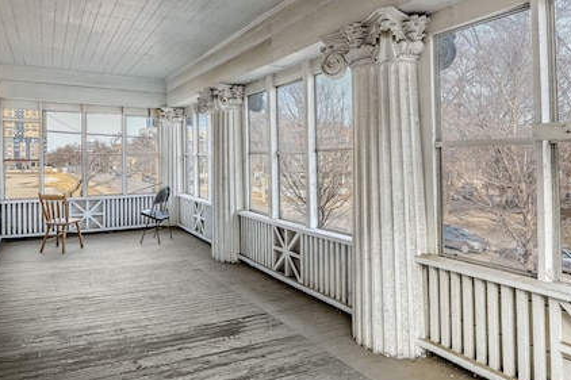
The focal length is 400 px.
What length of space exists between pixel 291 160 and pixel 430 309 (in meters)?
2.14

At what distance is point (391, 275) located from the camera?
2.84 m

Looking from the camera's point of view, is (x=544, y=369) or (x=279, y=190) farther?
(x=279, y=190)

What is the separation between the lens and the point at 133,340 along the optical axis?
3.02m

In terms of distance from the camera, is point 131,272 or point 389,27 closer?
point 389,27

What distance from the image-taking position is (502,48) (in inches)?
97.3

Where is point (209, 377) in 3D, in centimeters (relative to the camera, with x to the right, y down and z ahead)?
(-48, 116, 254)

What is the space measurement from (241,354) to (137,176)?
5.56 meters

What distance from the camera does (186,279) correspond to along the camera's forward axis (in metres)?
4.56

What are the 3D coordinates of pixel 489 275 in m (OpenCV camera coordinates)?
(1.17, 0.48, 2.48)

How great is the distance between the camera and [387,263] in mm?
2845

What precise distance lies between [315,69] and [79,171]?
5.15 meters

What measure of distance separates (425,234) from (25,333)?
3.11m

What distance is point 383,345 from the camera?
290 cm

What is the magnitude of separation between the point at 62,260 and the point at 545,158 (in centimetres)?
547

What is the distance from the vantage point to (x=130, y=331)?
3.16 m

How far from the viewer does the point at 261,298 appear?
13.2ft

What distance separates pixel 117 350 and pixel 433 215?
241 centimetres

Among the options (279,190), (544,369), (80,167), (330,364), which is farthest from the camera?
(80,167)

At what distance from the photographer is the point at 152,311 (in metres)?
3.59

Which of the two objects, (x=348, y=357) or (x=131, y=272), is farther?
(x=131, y=272)

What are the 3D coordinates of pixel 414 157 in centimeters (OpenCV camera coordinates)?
(87, -23, 279)

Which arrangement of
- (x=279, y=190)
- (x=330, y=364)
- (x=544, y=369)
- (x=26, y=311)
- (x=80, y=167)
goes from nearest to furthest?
(x=544, y=369) → (x=330, y=364) → (x=26, y=311) → (x=279, y=190) → (x=80, y=167)
